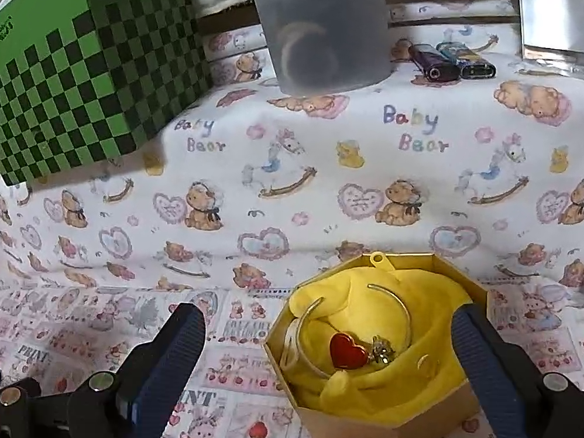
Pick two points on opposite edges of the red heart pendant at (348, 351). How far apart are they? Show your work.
Actual size ~ 2.2 cm
Endpoints: (329, 351), (367, 351)
Size in pixels = 367 - 329 = 38 px
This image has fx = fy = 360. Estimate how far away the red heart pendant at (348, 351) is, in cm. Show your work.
Depth = focal length * actual size / size in pixels = 360 * 2.2 / 38 = 20.8 cm
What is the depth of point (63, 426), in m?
0.05
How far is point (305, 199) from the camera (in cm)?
23.0
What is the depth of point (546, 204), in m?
0.21
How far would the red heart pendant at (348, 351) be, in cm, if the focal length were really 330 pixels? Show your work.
Depth = focal length * actual size / size in pixels = 330 * 2.2 / 38 = 19.1 cm
